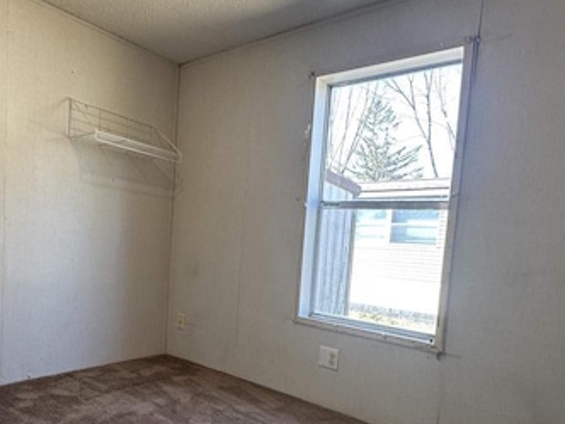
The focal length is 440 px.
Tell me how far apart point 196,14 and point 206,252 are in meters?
1.55

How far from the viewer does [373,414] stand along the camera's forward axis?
2479mm

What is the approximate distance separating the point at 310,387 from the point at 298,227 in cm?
101

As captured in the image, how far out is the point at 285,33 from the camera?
3114mm

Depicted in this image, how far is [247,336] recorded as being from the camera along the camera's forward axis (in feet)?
9.92

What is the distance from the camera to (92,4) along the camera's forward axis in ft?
8.95

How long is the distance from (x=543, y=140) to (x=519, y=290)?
0.67m

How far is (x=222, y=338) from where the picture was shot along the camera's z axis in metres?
3.15

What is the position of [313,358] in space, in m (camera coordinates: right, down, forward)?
(0.18, 0.93, 2.73)

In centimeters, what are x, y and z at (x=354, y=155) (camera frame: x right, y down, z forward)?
(40, -30, 287)

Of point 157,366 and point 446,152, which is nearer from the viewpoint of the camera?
point 446,152

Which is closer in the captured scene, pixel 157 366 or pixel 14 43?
pixel 14 43

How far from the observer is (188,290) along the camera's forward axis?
3.38 metres

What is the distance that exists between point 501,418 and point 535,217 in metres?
0.94

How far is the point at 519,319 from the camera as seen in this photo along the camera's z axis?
2208 millimetres

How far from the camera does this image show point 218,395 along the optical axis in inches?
103

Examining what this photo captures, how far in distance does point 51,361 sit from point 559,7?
327 centimetres

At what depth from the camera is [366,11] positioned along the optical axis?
2817 millimetres

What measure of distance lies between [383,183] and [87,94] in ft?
6.50

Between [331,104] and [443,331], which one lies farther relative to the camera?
[331,104]

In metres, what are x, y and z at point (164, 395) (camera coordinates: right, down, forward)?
(-0.73, 1.13, 2.51)
